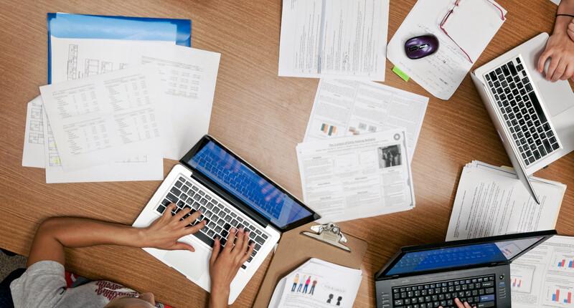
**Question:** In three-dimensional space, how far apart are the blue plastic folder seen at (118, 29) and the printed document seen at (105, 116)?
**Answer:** 0.22 m

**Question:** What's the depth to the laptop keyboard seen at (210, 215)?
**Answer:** 1.42 m

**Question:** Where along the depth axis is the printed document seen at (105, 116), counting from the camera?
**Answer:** 1.41 m

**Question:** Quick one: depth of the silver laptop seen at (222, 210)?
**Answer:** 1.42 m

